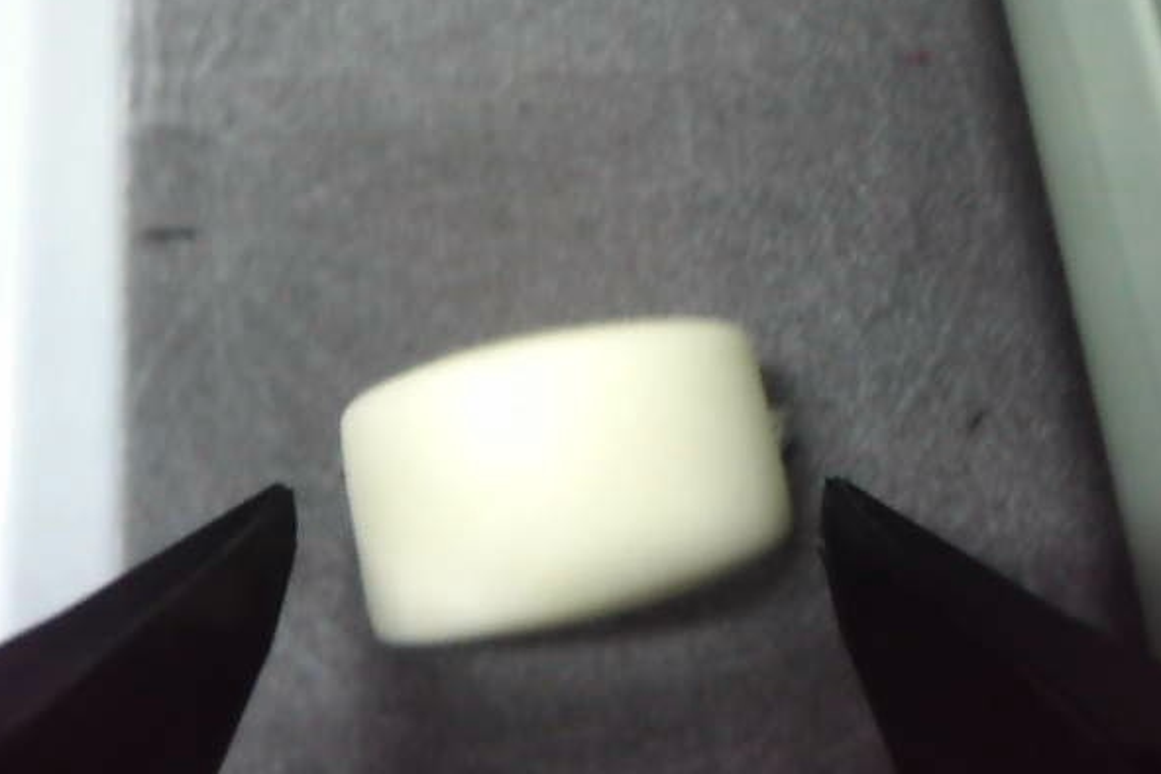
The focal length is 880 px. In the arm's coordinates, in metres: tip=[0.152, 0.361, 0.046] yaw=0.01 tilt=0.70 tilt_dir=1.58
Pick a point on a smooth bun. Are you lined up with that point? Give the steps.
Smooth bun: pixel (566, 476)
Going straight down, the gripper lands at: (565, 512)
Gap right in the image: about 0.000 m
Gap up in the image: about 0.004 m
Image right, in the arm's axes = (cos(yaw), sin(yaw)) = (cos(0.01), sin(0.01)) = (1.000, 0.010)
Image up, in the arm's axes = (-sin(yaw), cos(yaw)) = (-0.010, 1.000)
Move = gap right * image right + gap up * image up = 0.000 * (1.000, 0.010) + 0.004 * (-0.010, 1.000) = (0.000, 0.004) m
Goal = tip + move = (0.152, 0.361) + (0.000, 0.004) = (0.152, 0.365) m
Length of the move = sqrt(0.000^2 + 0.004^2) = 0.004 m
Lined up (within 0.02 m)? 0.004 < 0.02, so yes
